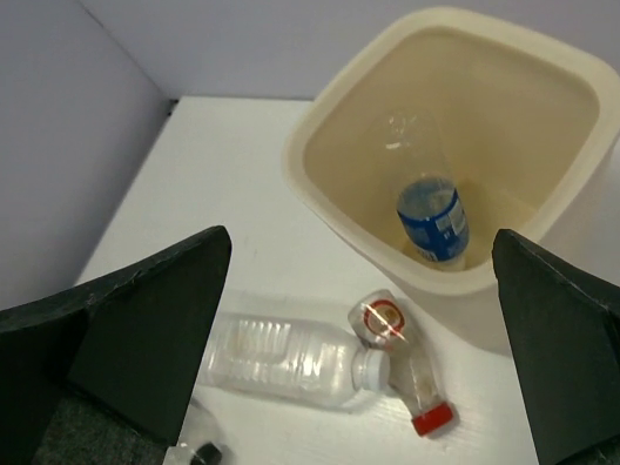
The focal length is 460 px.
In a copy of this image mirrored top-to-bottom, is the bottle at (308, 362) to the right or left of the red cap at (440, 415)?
Left

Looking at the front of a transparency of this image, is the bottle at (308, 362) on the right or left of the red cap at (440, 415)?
Left

